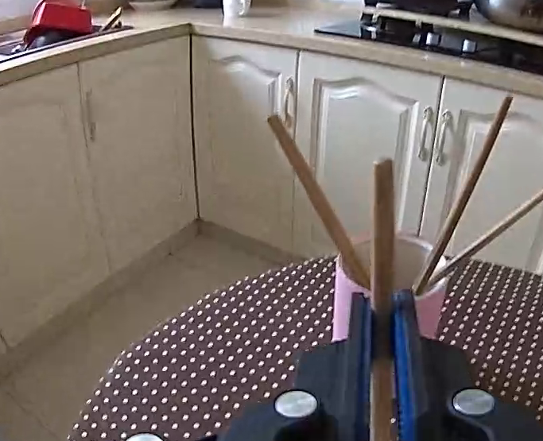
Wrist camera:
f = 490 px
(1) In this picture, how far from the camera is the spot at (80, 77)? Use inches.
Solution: 53.0 inches
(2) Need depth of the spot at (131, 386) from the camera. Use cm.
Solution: 43.9 centimeters
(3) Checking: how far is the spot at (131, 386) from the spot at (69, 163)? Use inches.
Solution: 45.1 inches
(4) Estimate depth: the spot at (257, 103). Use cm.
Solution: 158.6 centimeters
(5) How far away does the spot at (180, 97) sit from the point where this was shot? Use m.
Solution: 1.716 meters
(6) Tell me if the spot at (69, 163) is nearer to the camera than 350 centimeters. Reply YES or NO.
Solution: YES
